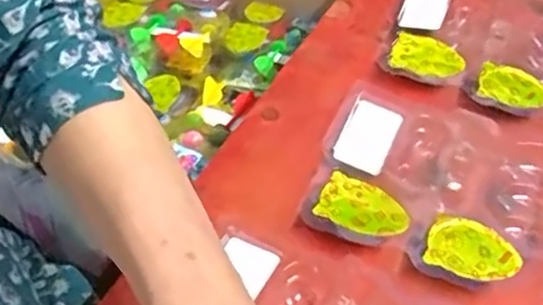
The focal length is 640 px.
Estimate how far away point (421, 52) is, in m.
0.454
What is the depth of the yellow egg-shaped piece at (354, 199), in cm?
36.3
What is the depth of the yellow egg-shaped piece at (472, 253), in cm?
35.8
